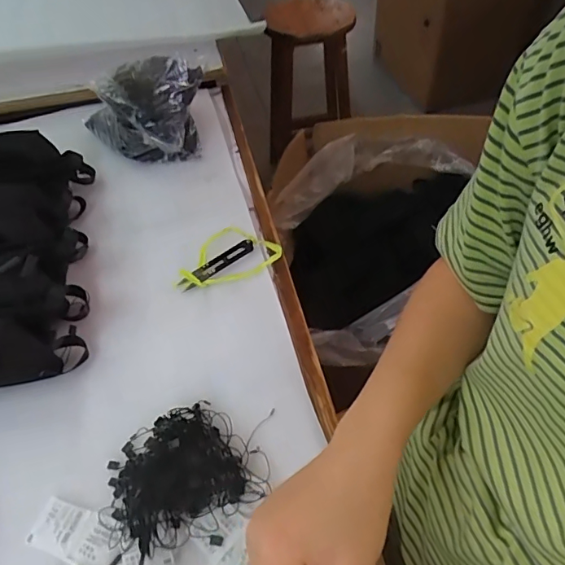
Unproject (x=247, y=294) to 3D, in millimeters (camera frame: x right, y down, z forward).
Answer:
(-41, 14, 566)

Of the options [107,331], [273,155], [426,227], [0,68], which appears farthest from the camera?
[273,155]

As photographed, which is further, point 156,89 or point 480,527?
point 156,89

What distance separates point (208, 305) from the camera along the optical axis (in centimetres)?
55.3

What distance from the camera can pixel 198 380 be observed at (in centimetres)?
49.0

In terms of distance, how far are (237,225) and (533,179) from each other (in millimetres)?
399

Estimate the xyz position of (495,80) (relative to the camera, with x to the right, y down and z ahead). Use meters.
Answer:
(0.903, -0.859, 2.065)

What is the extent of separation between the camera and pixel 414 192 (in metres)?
1.169

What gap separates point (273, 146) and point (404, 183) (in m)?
0.954

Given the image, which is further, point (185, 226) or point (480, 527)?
point (185, 226)

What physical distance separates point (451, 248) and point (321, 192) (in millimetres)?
559

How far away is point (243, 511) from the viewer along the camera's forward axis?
0.401m

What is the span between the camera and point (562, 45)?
0.242 meters

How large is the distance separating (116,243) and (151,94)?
21.2 cm

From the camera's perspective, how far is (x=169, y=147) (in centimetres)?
69.9

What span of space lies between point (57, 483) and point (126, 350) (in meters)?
0.138

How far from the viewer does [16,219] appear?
540mm

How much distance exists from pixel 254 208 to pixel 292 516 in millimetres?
458

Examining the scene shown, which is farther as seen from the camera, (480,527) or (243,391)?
(243,391)

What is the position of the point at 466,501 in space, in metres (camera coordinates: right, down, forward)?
(0.131, 0.156, 0.346)

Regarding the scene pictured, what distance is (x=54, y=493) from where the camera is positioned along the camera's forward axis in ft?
1.405

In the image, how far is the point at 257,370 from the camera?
0.499 m

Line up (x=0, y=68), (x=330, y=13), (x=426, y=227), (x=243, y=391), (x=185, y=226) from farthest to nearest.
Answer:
(x=330, y=13)
(x=426, y=227)
(x=0, y=68)
(x=185, y=226)
(x=243, y=391)
